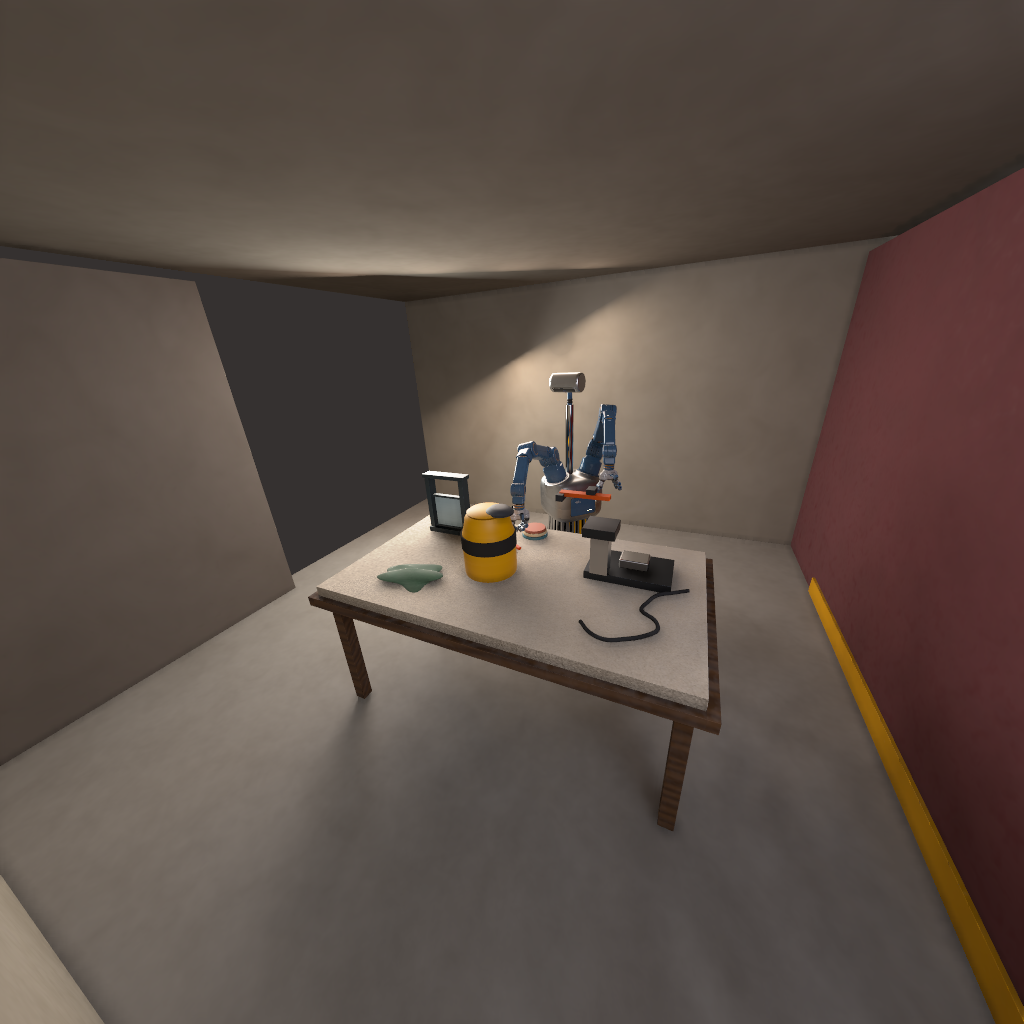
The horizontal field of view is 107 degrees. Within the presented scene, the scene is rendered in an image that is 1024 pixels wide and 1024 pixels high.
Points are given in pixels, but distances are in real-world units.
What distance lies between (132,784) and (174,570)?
1.179 m

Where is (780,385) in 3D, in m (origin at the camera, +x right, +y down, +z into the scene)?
(2.156, -1.016, 3.006)

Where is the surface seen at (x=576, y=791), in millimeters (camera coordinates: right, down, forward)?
(276, 1197, 1603)

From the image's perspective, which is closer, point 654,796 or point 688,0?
point 688,0

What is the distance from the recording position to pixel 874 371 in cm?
223.5

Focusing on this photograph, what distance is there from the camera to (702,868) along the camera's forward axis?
4.418 ft

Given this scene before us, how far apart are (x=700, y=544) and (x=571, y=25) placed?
3470mm

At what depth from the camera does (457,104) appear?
93.9 cm

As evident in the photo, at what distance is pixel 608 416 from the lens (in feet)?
6.997

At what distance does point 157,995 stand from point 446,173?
2.773 metres

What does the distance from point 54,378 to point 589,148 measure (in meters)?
2.641

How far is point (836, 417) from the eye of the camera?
2.726 metres

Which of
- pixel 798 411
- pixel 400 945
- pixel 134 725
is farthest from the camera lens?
pixel 798 411

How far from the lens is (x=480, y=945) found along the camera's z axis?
119.9cm

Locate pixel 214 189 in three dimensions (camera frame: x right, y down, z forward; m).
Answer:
(-1.040, -1.127, 1.309)

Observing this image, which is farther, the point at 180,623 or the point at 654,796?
the point at 180,623

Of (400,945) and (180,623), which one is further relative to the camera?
(180,623)

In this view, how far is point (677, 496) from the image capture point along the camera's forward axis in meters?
3.666

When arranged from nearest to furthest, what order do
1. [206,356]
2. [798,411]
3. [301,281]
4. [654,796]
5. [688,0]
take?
[688,0], [654,796], [206,356], [301,281], [798,411]

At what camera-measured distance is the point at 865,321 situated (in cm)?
245.0

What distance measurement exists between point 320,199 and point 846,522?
3.226 m

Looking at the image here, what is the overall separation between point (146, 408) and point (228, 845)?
7.474 feet

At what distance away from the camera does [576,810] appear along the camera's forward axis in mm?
1537
